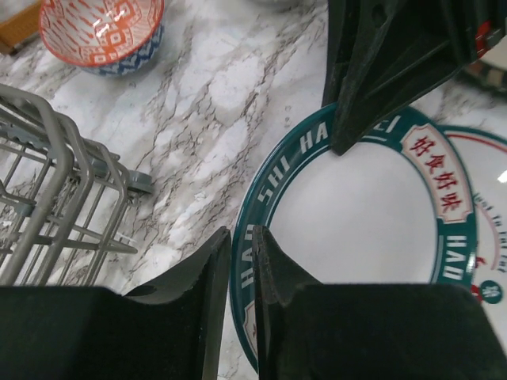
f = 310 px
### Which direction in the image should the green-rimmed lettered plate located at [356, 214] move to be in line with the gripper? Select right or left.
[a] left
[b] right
a

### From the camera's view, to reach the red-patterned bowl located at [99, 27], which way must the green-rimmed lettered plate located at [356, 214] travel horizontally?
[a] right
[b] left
b

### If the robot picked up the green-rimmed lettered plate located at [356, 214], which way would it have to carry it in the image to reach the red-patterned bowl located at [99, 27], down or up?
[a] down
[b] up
b

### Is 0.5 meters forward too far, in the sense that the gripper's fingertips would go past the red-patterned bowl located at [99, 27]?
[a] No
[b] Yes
b

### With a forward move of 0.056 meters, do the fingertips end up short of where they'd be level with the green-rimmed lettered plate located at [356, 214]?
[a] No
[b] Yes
a

